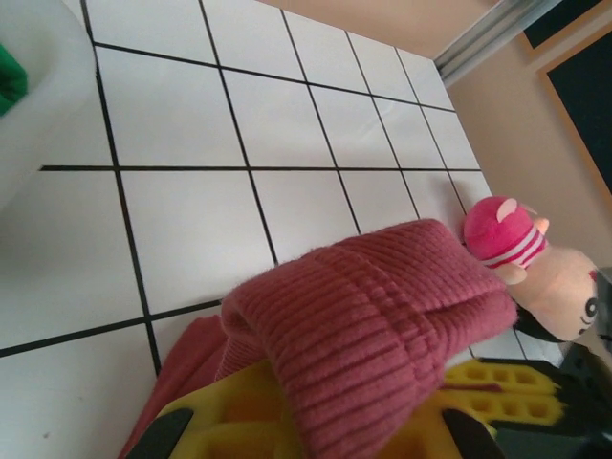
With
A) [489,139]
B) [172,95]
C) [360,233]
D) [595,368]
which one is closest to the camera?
[595,368]

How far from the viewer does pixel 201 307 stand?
9.62 inches

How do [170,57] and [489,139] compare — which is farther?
[489,139]

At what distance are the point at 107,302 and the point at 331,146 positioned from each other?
0.248 meters

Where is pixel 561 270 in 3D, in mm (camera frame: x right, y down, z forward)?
(271, 40, 394)

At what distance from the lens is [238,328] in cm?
7.3

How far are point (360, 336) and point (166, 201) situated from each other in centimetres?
22.7

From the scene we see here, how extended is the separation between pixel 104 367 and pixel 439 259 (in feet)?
0.649

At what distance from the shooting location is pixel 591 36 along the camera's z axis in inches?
19.92

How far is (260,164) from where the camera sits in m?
0.316

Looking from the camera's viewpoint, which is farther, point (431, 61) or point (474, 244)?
point (431, 61)

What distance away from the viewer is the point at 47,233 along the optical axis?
210mm

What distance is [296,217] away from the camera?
31.8 cm

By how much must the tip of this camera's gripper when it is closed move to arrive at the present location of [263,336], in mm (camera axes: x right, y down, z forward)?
(-8, -17, -30)

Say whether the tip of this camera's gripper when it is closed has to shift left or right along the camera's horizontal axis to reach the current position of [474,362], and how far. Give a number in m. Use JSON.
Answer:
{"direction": "right", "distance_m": 0.096}

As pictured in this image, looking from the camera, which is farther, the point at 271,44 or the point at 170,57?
the point at 271,44

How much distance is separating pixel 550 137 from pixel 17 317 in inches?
25.45

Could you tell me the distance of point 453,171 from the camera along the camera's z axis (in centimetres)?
50.4

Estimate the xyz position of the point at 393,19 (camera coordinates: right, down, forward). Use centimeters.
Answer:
(12.1, -28.8, 50.9)

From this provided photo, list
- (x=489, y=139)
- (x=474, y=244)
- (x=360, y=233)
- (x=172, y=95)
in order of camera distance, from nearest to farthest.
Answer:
(x=172, y=95) < (x=360, y=233) < (x=474, y=244) < (x=489, y=139)

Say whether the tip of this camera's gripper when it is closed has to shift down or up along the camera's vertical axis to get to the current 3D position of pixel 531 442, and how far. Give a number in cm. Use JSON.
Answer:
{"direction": "down", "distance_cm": 6.0}

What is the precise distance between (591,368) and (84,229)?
0.960ft

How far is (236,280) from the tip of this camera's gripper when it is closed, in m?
0.179

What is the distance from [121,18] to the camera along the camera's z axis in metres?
0.290

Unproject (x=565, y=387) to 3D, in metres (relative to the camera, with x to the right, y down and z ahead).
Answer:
(0.132, 0.079, 0.190)

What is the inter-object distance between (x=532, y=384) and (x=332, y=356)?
0.621ft

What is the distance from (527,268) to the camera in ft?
1.327
